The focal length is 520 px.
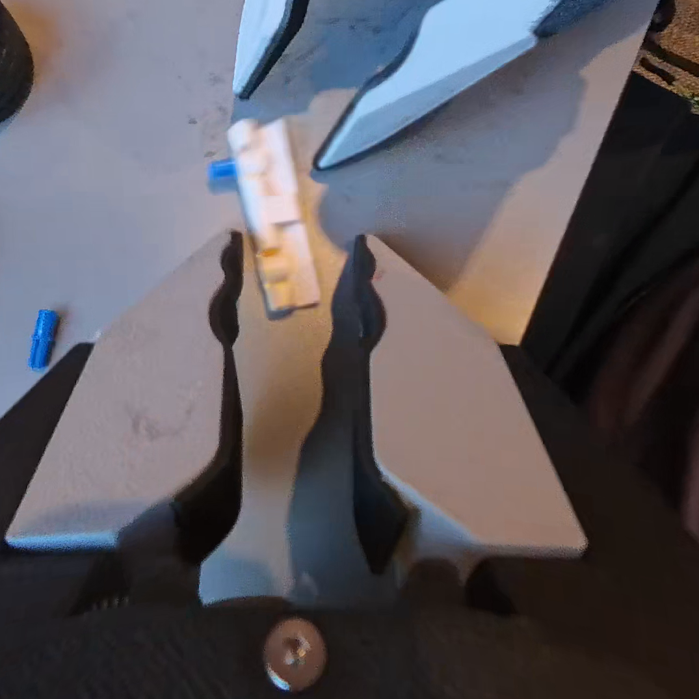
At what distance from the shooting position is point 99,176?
0.145m

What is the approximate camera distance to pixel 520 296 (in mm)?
162

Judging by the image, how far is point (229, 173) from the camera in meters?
0.149

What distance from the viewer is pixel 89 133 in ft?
0.478

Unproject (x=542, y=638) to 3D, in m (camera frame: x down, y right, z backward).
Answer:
(0.027, 0.018, -0.057)

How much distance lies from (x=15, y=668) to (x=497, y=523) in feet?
0.177

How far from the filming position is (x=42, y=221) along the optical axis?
0.142 metres

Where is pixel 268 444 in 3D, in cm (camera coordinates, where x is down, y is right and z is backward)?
(2.5, -2.3, -14.7)

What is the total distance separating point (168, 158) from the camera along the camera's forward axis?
0.488ft

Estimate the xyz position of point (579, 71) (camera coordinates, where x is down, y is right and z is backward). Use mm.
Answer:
(-93, 76, -172)

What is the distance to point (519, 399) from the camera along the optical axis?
0.087m

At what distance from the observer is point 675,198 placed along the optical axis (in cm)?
27.0

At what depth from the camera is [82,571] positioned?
0.061 meters
